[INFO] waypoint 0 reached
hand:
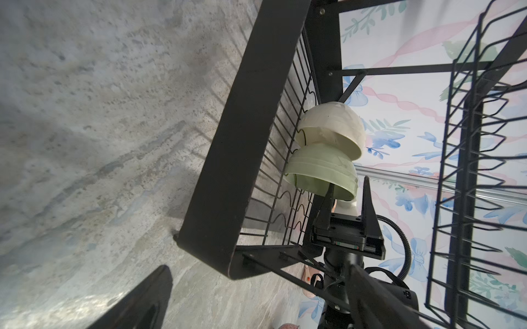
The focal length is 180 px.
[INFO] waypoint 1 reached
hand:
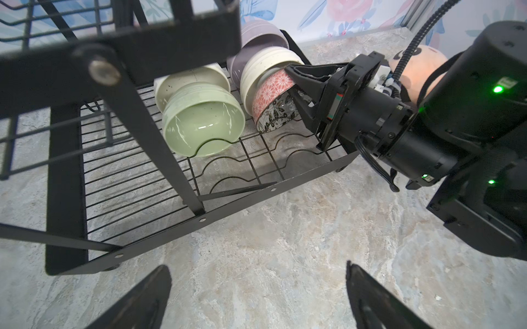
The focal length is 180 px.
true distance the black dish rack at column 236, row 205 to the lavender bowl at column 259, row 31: 0.248 m
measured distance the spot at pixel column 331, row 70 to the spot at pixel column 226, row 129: 0.169 m
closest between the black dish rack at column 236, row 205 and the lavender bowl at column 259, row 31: the black dish rack
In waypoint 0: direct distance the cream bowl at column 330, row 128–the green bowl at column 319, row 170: 0.062 m
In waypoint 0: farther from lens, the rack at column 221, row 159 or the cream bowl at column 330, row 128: the cream bowl
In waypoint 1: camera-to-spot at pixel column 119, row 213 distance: 0.275 m
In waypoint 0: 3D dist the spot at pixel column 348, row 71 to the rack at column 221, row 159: 0.260 m
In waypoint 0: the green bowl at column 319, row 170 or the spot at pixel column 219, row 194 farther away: the green bowl at column 319, row 170
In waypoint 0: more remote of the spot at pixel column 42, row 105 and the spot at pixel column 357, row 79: the spot at pixel column 357, row 79
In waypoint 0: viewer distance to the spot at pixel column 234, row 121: 0.138 m
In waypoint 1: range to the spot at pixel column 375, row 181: 0.321 m
